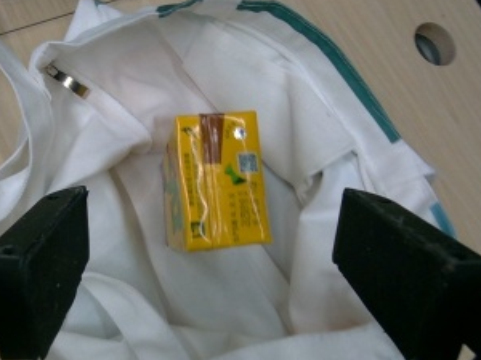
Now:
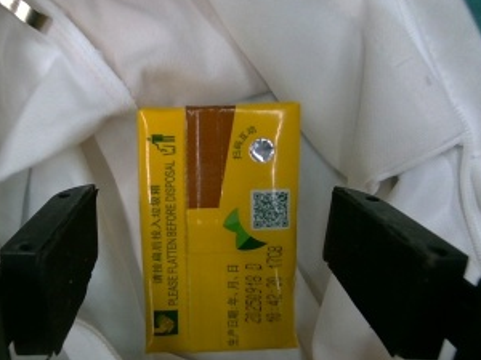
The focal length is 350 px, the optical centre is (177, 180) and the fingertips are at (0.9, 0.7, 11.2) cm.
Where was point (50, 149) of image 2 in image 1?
[96, 168]
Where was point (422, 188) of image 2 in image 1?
[341, 180]
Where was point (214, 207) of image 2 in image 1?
[218, 162]
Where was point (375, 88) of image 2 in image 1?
[300, 121]
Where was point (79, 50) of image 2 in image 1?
[110, 107]
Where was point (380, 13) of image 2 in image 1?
[296, 81]
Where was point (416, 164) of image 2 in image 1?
[331, 162]
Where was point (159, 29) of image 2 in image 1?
[161, 94]
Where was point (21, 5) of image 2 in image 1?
[71, 81]
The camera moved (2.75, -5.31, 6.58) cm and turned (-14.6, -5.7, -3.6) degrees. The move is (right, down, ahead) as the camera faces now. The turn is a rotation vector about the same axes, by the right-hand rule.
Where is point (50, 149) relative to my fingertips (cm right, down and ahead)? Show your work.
Match in image 1: (96, 168)
Lens distortion: small
Without the rotation = (96, 168) rotated by (14.6, 5.7, 3.6) degrees = (133, 73)
Parallax in x = 133 - 50 = 83 px
Pixels from centre = 133 - 177 = -44 px
Depth = (focal length * move right - pixels from centre * move ahead) / parallax = (350 * 2.75 - (-44) * 6.58) / 83 = (962.5 - (-289.52)) / 83 = 1252.02 / 83 = 15.1 cm
Right of the camera = (x - centre x) * depth / focal length = (50 - 177) * 15.1 / 350 = -5.5 cm
Down from the camera = (y - centre y) * depth / focal length = (149 - 180) * 15.1 / 350 = -1.3 cm
From the fingertips = (right, down, depth) - fingertips = (-5.5, -1.3, 15.1) - (0.9, 0.7, 11.2) = (-6.4, -2.0, 3.9) cm
Is that point where the fingertips would close? no
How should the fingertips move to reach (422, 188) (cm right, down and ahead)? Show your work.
Match in image 1: (341, 180)
Lens distortion: small
Without the rotation = (341, 180) rotated by (14.6, 5.7, 3.6) degrees = (394, 99)
Parallax in y = 99 - 188 = -89 px
Pixels from centre = 99 - 180 = -81 px
Depth = (focal length * move down - pixels from centre * move ahead) / parallax = (350 * (-5.31) - (-81) * 6.58) / (-89) = (-1858.5 - (-532.98)) / (-89) = -1325.52 / (-89) = 14.9 cm
Right of the camera = (x - centre x) * depth / focal length = (422 - 177) * 14.9 / 350 = 10.4 cm
Down from the camera = (y - centre y) * depth / focal length = (188 - 180) * 14.9 / 350 = 0.3 cm
From the fingertips = (right, down, depth) - fingertips = (10.4, 0.3, 14.9) - (0.9, 0.7, 11.2) = (9.5, -0.4, 3.7) cm
Is that point where the fingertips would close? no
